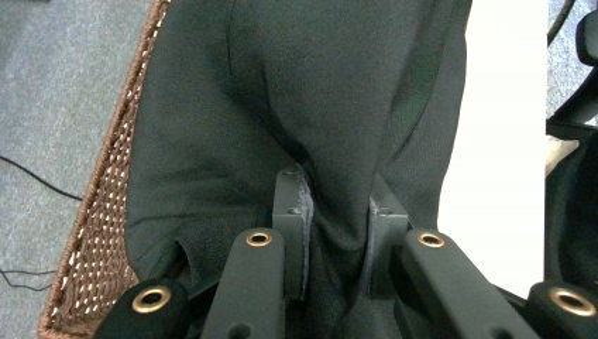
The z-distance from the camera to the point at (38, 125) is 1.28 m.
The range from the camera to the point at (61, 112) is 1.28 m.
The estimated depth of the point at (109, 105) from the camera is 1.26 m.
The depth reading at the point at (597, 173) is 0.41 m.
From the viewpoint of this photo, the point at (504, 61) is 0.42 m away.
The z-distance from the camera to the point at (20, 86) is 1.34 m.
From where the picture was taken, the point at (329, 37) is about 0.08 m away.
